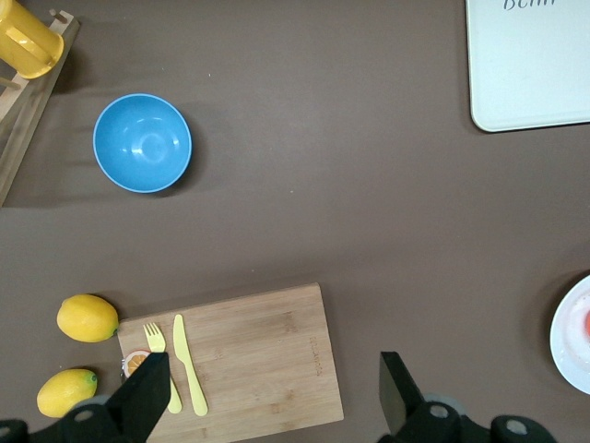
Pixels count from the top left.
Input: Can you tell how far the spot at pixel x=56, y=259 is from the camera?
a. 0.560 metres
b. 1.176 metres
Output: a
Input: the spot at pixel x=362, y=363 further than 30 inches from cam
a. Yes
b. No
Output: b
